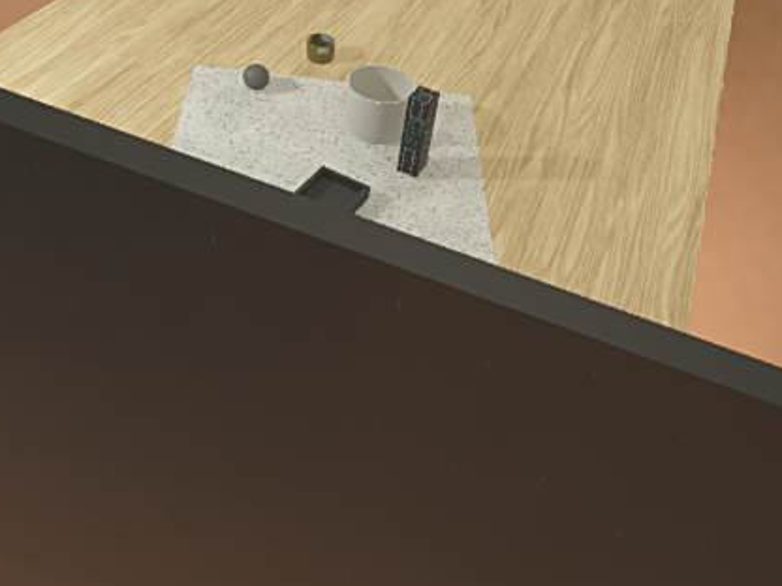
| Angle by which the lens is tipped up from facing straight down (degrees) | 43 |
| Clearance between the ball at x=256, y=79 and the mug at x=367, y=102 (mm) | 129 |
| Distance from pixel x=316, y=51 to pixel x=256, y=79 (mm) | 135 |
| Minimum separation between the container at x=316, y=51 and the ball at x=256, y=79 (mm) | 101 |
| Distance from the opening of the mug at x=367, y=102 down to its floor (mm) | 75 |
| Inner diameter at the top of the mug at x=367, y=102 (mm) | 93 |
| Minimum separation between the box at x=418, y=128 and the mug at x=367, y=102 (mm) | 31 |
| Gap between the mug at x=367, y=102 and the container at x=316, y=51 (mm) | 134 |
